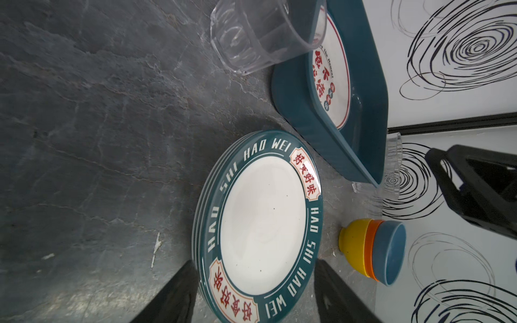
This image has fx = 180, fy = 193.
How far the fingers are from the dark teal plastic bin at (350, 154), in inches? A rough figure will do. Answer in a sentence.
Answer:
Distance from the claw tips to the dark teal plastic bin is estimated at 9 inches.
